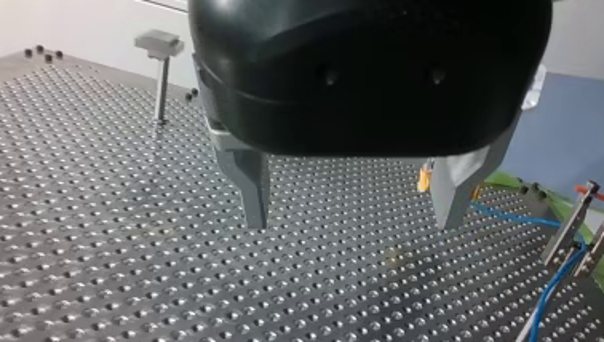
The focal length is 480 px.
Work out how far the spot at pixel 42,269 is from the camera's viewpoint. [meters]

0.357 meters

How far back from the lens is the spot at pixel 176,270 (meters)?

0.386 meters

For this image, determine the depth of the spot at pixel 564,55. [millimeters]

1249 millimeters

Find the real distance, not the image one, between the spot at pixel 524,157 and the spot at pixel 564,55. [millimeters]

527 millimeters

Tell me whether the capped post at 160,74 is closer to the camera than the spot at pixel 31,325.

no

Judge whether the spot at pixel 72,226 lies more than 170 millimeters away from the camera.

yes

